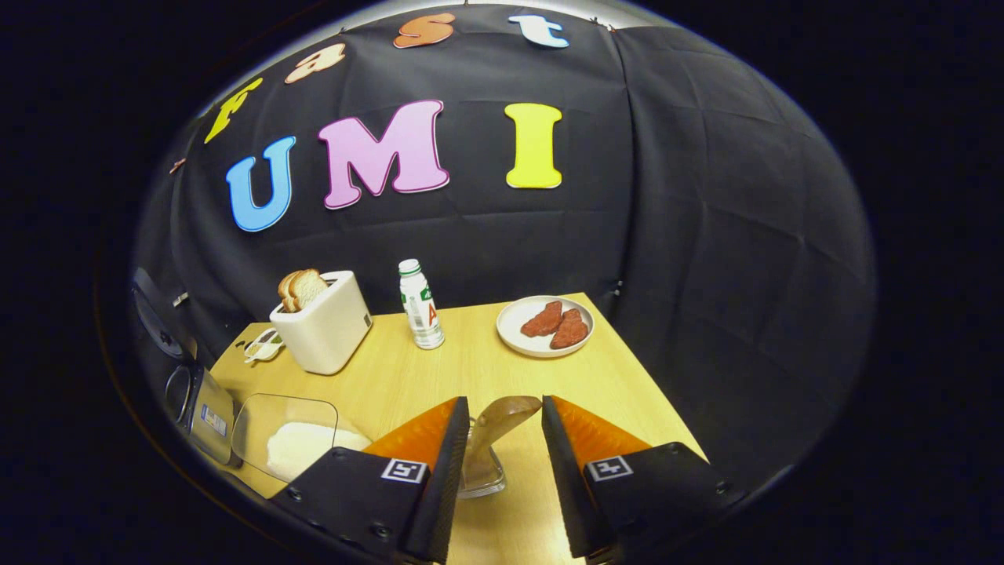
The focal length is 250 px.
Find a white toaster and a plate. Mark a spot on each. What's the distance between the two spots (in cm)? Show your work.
White toaster: pixel (322, 330), depth: about 39.2 cm
Plate: pixel (524, 308), depth: about 60.2 cm
Difference across the image: about 40.4 cm
Depth difference = 60.2 - 39.2 = 21.0 cm
Straight-line distance = sqrt(difference across the image^2 + depth difference^2) = sqrt(40.4^2 + 21.0^2) = 45.5 cm
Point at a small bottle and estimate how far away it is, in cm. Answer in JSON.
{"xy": [416, 295], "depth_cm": 45.2}
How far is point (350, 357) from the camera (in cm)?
47.4
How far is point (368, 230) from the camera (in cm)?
61.9
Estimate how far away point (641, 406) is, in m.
0.308
